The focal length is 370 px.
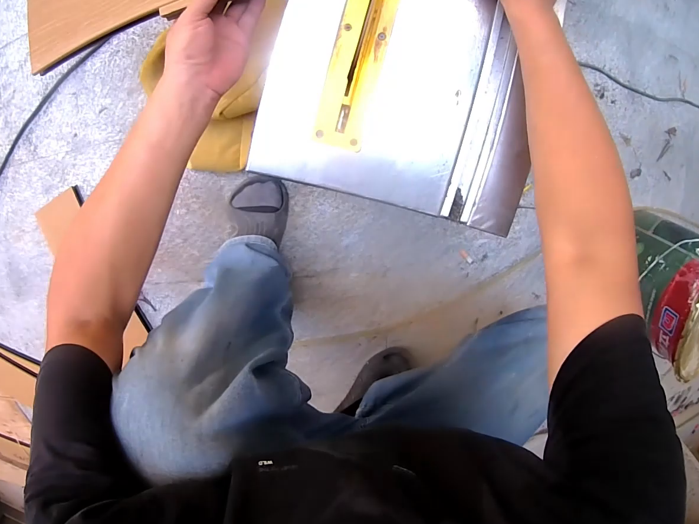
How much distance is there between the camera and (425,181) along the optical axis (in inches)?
14.54

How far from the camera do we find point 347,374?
2.613 ft

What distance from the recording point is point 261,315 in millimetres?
450

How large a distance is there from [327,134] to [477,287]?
0.537m

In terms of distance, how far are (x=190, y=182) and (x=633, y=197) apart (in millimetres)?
1026

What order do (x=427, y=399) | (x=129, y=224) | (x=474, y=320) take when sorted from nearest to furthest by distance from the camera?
(x=129, y=224), (x=427, y=399), (x=474, y=320)

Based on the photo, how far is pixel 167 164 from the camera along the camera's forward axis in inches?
11.77

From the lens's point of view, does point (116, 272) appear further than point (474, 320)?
No

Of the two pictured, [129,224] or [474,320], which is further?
[474,320]

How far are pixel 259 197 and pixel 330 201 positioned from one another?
5.20 inches

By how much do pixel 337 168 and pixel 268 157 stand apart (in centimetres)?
7.0

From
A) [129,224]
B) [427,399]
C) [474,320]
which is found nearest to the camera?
[129,224]

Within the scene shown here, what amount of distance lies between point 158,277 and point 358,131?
1.829 ft

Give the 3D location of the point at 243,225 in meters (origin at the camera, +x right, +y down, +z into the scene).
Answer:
(-0.182, -0.063, 0.611)

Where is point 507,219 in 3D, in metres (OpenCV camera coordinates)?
(0.184, -0.049, 0.397)

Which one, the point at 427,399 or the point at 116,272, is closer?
the point at 116,272

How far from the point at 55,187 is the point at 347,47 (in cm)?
70.4

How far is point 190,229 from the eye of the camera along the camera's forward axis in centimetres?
66.3

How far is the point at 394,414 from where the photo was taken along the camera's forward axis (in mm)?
489

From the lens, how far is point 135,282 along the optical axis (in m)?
0.316

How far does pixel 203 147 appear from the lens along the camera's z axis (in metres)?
0.598

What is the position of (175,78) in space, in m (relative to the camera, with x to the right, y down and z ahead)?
(-0.153, -0.165, 0.270)

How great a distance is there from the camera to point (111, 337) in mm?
282
